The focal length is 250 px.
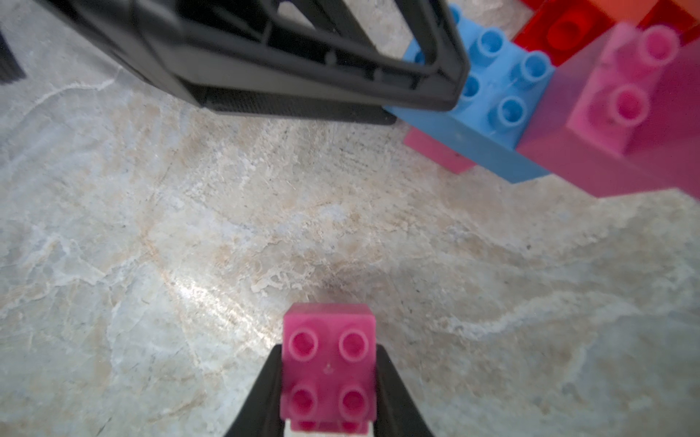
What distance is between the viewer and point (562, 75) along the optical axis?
76mm

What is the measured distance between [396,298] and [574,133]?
0.086m

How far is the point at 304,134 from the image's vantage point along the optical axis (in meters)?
0.127

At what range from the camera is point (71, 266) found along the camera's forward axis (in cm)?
12.9

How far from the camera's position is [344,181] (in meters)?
0.125

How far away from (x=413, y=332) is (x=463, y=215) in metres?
0.059

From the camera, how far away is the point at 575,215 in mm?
119

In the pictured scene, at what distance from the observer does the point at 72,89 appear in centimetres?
13.5

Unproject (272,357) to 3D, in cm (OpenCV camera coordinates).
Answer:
(-2.2, 4.6, 8.7)

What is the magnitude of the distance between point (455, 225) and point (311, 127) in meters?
0.086

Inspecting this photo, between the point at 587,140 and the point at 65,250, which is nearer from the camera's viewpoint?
the point at 587,140

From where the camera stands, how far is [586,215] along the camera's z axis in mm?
118

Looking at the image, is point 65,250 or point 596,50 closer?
point 596,50

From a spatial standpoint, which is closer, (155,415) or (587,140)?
(587,140)

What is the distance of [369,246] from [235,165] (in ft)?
0.259

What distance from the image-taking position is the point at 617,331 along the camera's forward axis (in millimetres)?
114

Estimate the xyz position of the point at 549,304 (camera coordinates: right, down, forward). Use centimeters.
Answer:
(10.2, 3.8, 11.7)

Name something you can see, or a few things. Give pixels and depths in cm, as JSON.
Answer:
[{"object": "single pink brick", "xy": [329, 355], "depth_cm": 8.4}]
